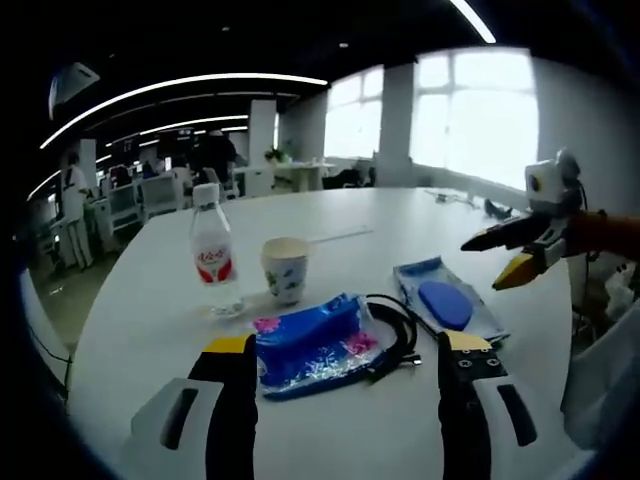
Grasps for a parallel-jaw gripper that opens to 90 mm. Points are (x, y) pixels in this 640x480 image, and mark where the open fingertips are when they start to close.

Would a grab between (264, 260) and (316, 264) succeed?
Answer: No

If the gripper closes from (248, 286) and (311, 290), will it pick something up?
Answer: No

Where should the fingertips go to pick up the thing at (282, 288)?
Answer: [[253, 275], [316, 276]]

